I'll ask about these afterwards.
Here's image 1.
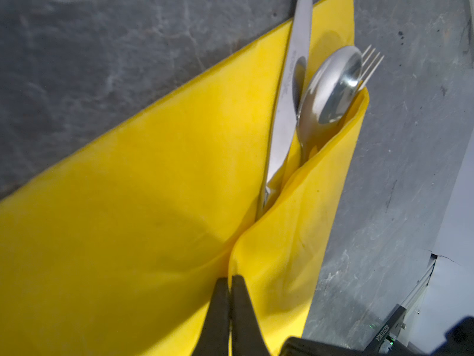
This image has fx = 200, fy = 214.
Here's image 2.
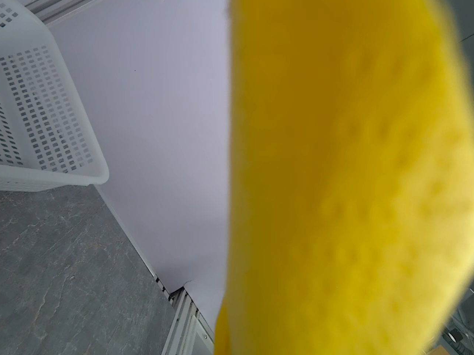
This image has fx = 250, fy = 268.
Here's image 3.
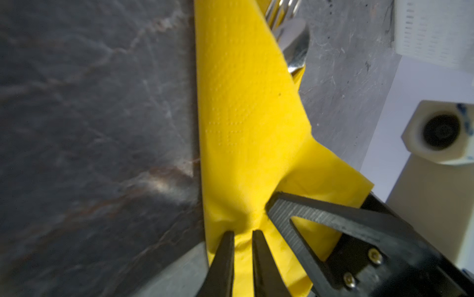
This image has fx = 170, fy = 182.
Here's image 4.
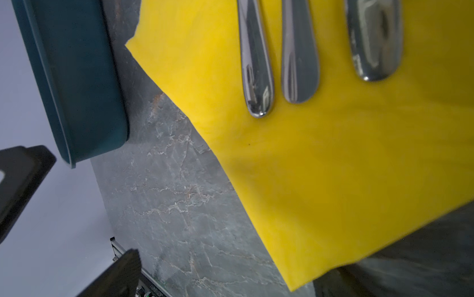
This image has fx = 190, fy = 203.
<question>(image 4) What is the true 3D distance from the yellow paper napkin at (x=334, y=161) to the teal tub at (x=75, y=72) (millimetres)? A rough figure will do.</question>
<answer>240 mm</answer>
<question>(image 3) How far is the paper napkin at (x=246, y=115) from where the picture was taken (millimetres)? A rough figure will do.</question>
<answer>74 mm</answer>
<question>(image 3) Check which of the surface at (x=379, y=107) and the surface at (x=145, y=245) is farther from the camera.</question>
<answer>the surface at (x=379, y=107)</answer>
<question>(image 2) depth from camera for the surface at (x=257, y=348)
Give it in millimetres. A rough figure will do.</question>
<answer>63 mm</answer>
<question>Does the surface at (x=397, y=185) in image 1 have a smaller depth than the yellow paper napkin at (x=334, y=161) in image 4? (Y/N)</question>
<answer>N</answer>
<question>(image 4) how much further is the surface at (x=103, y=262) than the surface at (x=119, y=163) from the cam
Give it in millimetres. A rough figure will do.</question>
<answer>235 mm</answer>
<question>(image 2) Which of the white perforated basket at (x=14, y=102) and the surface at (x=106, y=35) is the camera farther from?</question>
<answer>the surface at (x=106, y=35)</answer>
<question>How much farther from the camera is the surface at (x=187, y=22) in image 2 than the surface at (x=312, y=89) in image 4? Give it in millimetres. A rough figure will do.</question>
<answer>544 mm</answer>
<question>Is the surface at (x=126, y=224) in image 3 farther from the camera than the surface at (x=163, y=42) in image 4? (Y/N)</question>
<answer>N</answer>
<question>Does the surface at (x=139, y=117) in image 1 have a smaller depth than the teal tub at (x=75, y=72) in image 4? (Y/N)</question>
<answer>Y</answer>
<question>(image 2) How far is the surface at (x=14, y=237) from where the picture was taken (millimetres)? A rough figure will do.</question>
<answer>419 mm</answer>
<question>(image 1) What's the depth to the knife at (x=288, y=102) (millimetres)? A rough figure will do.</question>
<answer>94 mm</answer>
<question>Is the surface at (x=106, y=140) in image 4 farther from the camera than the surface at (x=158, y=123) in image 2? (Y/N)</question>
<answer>N</answer>
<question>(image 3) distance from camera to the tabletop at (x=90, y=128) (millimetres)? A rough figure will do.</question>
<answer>48 mm</answer>
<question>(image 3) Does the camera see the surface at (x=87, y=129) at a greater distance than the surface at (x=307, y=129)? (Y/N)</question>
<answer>N</answer>
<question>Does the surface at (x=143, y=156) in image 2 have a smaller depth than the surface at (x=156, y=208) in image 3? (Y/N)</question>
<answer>N</answer>
